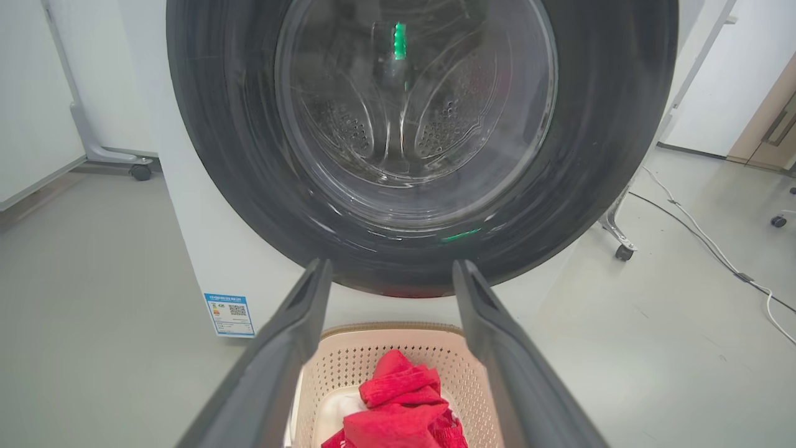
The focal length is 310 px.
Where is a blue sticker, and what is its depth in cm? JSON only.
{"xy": [227, 307], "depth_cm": 53.7}
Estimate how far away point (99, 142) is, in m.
0.880
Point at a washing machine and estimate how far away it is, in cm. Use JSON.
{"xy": [396, 137], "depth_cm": 39.3}
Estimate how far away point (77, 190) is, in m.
0.786
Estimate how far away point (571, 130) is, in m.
0.323
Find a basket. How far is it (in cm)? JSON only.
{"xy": [355, 344], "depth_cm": 48.4}
